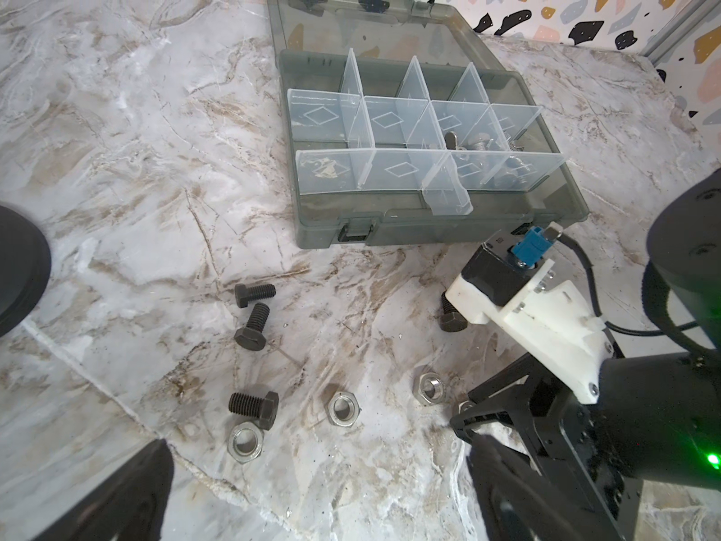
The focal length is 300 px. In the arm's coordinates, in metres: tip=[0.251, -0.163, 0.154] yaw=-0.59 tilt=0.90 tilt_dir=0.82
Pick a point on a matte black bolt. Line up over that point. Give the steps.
Matte black bolt: pixel (260, 408)
Spot straight below the gripper: (284, 436)
Error right in the picture: about -0.019 m
Error up in the picture: about 0.017 m
Picture right, in the arm's axes = (cos(yaw), sin(yaw)) = (cos(-0.59), sin(-0.59)) = (0.831, -0.556)
Picture up, in the arm's axes = (-sin(yaw), cos(yaw)) = (0.556, 0.831)
Move = error right * picture right + error up * picture up = -0.019 * (0.831, -0.556) + 0.017 * (0.556, 0.831) = (-0.006, 0.025) m
New position = tip + move = (0.251, -0.163) + (-0.006, 0.025) = (0.245, -0.138) m
Distance to move = sqrt((-0.006)^2 + 0.025^2) = 0.026 m
Lined up already (within 0.02 m)? 0.026 >= 0.02, so no
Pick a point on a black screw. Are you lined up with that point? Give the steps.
Black screw: pixel (248, 335)
Spot straight below the gripper: (284, 436)
Error right in the picture: about -0.032 m
Error up in the picture: about 0.065 m
Picture right, in the arm's axes = (cos(yaw), sin(yaw)) = (cos(-0.59), sin(-0.59)) = (0.831, -0.556)
Picture up, in the arm's axes = (-sin(yaw), cos(yaw)) = (0.556, 0.831)
Move = error right * picture right + error up * picture up = -0.032 * (0.831, -0.556) + 0.065 * (0.556, 0.831) = (0.010, 0.072) m
New position = tip + move = (0.251, -0.163) + (0.010, 0.072) = (0.261, -0.091) m
Distance to move = sqrt(0.010^2 + 0.072^2) = 0.073 m
Lined up (within 0.02 m)? 0.073 >= 0.02, so no
